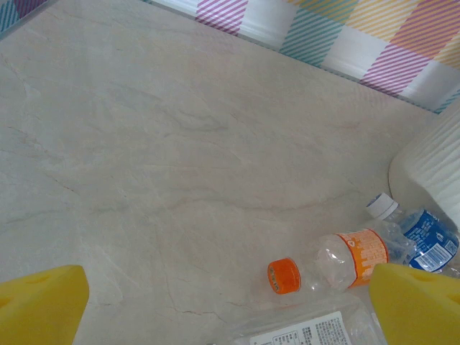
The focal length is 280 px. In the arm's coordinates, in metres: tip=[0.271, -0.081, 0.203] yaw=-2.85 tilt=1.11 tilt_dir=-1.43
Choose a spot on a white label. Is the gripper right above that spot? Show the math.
White label: at (309, 331)
Spot straight below the gripper: (164, 341)
Error right in the picture ≈ 0.107 m
Error up in the picture ≈ 0.004 m
Picture right, in the arm's axes = (cos(yaw), sin(yaw)) = (cos(-2.85), sin(-2.85)) = (-0.958, -0.287)
Picture up, in the arm's axes = (-sin(yaw), cos(yaw)) = (0.287, -0.958)
Move = error right × picture right + error up × picture up = 0.107 × (-0.958, -0.287) + 0.004 × (0.287, -0.958) = (-0.101, -0.035) m
Target = tip + move = (0.271, -0.081) + (-0.101, -0.035) = (0.170, -0.116) m
Length of the move = √((-0.101)² + (-0.035)²) = 0.107 m
Lined up (within 0.02 m)? 0.107 ≥ 0.02, so no
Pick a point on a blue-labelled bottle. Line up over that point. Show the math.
Blue-labelled bottle: at (425, 243)
Spot straight below the gripper: (164, 341)
Error right in the picture ≈ 0.256 m
Error up in the picture ≈ 0.088 m
Picture right, in the arm's axes = (cos(yaw), sin(yaw)) = (cos(-2.85), sin(-2.85)) = (-0.958, -0.287)
Picture up, in the arm's axes = (-sin(yaw), cos(yaw)) = (0.287, -0.958)
Move = error right × picture right + error up × picture up = 0.256 × (-0.958, -0.287) + 0.088 × (0.287, -0.958) = (-0.220, -0.158) m
Target = tip + move = (0.271, -0.081) + (-0.220, -0.158) = (0.051, -0.239) m
Length of the move = √((-0.220)² + (-0.158)²) = 0.271 m
Lined up before the move (within 0.02 m)? 0.271 ≥ 0.02, so no
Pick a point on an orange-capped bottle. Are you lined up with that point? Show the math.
Orange-capped bottle: at (338, 262)
Spot straight below the gripper: (164, 341)
Error right in the picture ≈ 0.144 m
Error up in the picture ≈ 0.060 m
Picture right, in the arm's axes = (cos(yaw), sin(yaw)) = (cos(-2.85), sin(-2.85)) = (-0.958, -0.287)
Picture up, in the arm's axes = (-sin(yaw), cos(yaw)) = (0.287, -0.958)
Move = error right × picture right + error up × picture up = 0.144 × (-0.958, -0.287) + 0.060 × (0.287, -0.958) = (-0.121, -0.099) m
Target = tip + move = (0.271, -0.081) + (-0.121, -0.099) = (0.150, -0.180) m
Length of the move = √((-0.121)² + (-0.099)²) = 0.156 m
Lined up (within 0.02 m)? 0.156 ≥ 0.02, so no
